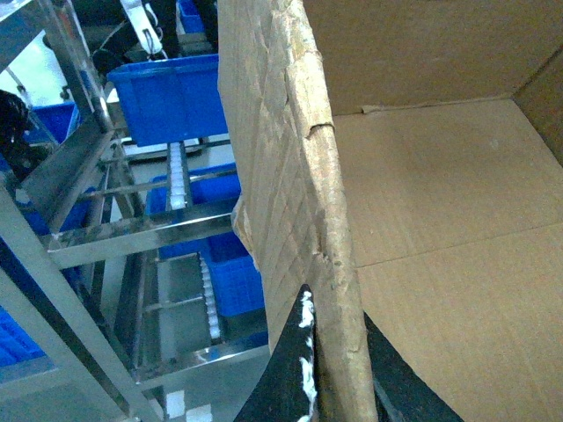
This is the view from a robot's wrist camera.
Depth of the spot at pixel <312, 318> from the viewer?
That's 77 millimeters.
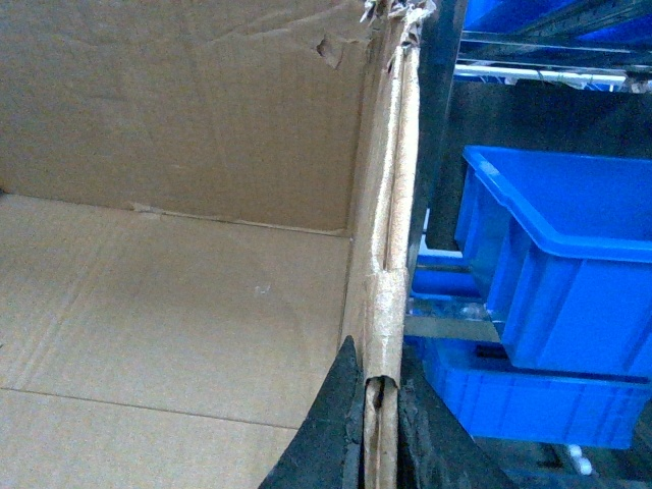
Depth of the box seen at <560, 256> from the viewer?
That's 373 millimeters.
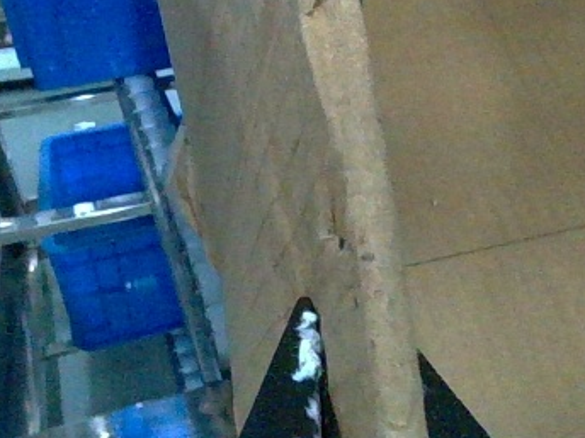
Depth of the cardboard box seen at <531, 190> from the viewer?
That's 295 millimeters.
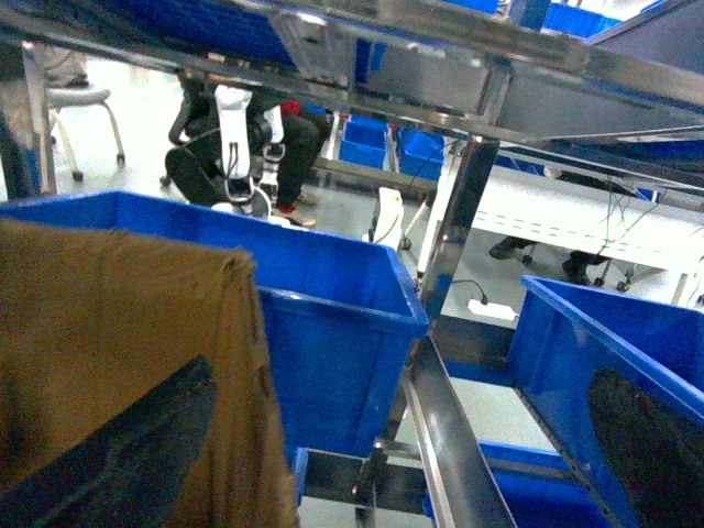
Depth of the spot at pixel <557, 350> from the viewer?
That's 657 millimeters.
